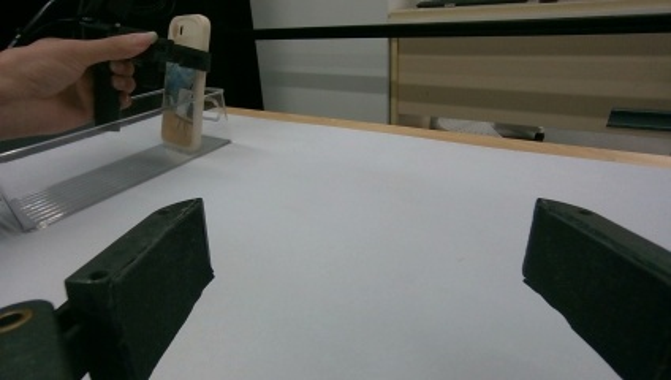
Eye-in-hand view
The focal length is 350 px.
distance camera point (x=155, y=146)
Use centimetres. Approximately 47.4cm.
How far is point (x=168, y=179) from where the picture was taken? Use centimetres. Approximately 39.2cm.
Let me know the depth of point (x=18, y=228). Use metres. Approximately 0.319m.
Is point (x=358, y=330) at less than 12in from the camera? Yes.
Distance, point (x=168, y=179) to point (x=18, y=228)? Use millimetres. Approximately 137mm.
